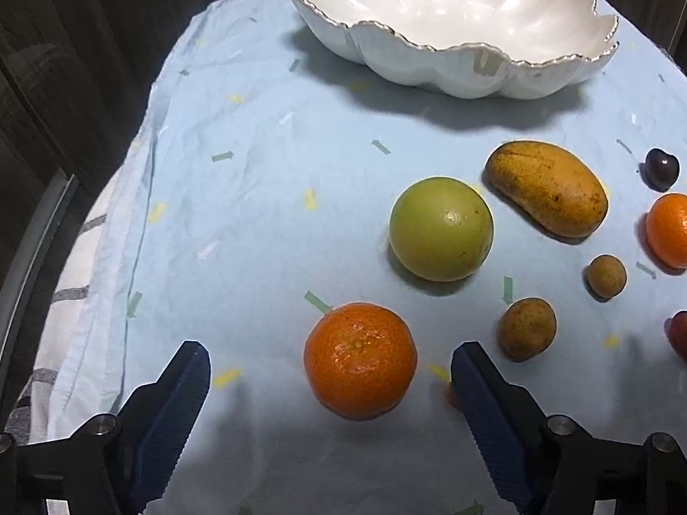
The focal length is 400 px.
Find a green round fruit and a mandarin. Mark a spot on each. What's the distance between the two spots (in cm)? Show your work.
Green round fruit: pixel (440, 229), depth ≈ 15.8 cm
Mandarin: pixel (360, 359), depth ≈ 13.7 cm
Offset in the image plane ≈ 5.9 cm
Depth offset = 15.8 - 13.7 = 2.1 cm
Straight-line distance = sqrt(offset in the image plane^2 + depth offset^2) = sqrt(5.9^2 + 2.1^2) = 6.3 cm
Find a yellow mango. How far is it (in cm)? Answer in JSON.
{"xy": [546, 187], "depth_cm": 18.1}
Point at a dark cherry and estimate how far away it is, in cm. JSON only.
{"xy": [661, 168], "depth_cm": 19.4}
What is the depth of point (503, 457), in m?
0.07
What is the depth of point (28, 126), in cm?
28.5
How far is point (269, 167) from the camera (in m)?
0.24
